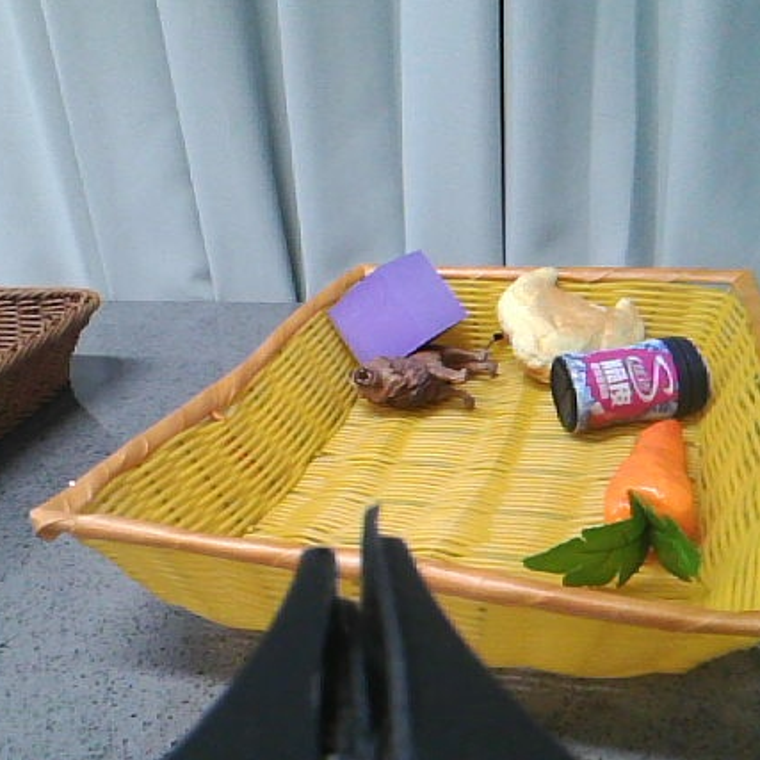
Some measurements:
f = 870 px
What is the longest dimension of the small dark can at (629,387)? A rough figure will do.
=> That's around 3 in.
The yellow basket at (470,481) is how far from the purple block at (397,305)? A rough figure will do.
=> roughly 6 in
please estimate depth for the yellow basket at (470,481)
A rough figure will do.
=> Looks like 19 in.
The purple block at (397,305) and the small dark can at (629,387): which of them is farther from the lens?
=> That would be the purple block.
Is the breadth of the small dark can at (629,387) smaller than 4 in?
=> yep
